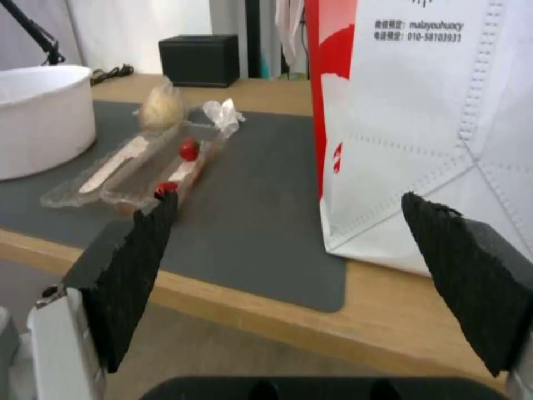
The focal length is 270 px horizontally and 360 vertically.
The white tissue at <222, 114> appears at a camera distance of 51.8 cm.
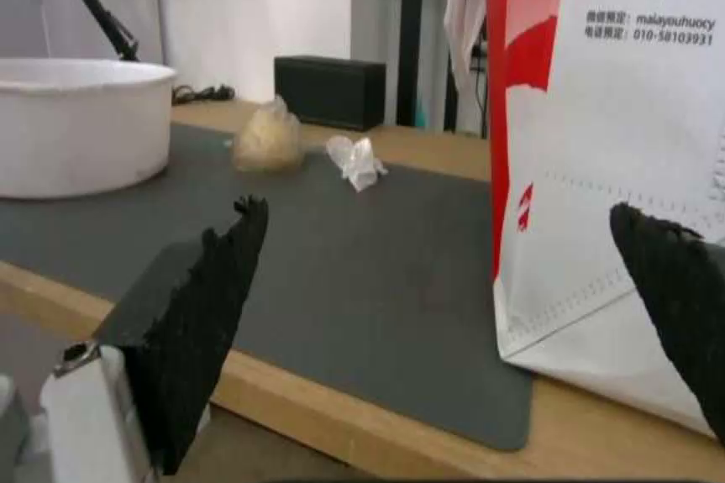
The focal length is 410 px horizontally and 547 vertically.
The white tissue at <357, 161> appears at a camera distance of 53.4 cm.
